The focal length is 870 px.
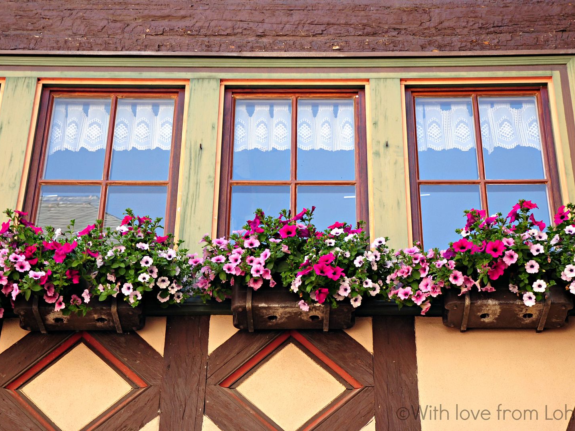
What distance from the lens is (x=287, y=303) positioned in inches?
167

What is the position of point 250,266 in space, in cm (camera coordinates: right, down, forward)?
(-18, 25, 422)

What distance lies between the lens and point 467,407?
4.22 m

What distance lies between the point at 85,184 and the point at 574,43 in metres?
3.08

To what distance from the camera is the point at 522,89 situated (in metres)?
5.26

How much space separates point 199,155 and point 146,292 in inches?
38.2

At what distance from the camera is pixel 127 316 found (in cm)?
431

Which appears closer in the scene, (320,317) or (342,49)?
(320,317)

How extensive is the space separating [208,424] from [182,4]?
2703mm

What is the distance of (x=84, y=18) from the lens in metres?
5.47

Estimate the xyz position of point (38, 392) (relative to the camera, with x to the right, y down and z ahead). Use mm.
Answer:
(-1241, 883, 4334)

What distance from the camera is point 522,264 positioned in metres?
4.20

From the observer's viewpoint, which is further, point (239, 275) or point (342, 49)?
point (342, 49)

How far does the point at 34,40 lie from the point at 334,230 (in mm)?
2385

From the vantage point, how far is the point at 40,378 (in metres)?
4.37

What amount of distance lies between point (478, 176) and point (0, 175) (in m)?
2.74

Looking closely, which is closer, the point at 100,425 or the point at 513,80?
the point at 100,425

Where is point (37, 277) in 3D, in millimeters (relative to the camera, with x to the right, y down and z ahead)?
(-1196, 295, 4161)

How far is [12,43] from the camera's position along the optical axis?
5382 millimetres

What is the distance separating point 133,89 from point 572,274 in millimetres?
2788

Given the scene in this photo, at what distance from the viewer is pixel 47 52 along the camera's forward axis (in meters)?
5.31
